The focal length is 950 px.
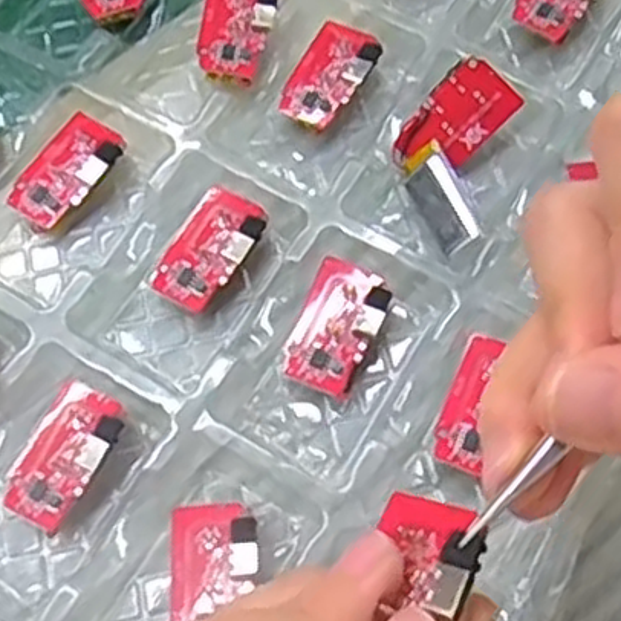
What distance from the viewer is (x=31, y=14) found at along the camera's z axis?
0.316 metres

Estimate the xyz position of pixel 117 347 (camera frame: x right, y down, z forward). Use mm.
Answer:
(-53, 10, 266)

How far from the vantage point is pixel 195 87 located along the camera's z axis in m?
0.290

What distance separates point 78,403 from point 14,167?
0.082m

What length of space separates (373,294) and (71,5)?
14.7 cm

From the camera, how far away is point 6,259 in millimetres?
277

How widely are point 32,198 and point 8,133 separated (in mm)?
33

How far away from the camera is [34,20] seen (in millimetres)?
314

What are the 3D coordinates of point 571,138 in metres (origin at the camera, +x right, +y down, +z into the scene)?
(0.078, -0.051, 0.280)

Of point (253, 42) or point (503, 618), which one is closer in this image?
point (503, 618)

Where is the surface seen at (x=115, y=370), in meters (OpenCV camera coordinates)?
(-0.050, 0.015, 0.247)

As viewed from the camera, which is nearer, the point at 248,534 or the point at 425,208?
the point at 248,534

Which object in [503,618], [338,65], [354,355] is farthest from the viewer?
[338,65]

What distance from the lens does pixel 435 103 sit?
0.900ft

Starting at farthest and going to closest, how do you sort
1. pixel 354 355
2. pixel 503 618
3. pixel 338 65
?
1. pixel 338 65
2. pixel 354 355
3. pixel 503 618

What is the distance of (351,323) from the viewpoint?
0.844ft

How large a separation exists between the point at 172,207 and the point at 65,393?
0.063 meters

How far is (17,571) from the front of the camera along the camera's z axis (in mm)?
248

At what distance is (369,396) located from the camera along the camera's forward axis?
0.857 feet

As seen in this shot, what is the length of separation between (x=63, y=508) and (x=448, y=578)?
124mm

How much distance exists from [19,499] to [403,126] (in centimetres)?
14.7

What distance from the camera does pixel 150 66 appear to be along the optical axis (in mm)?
300
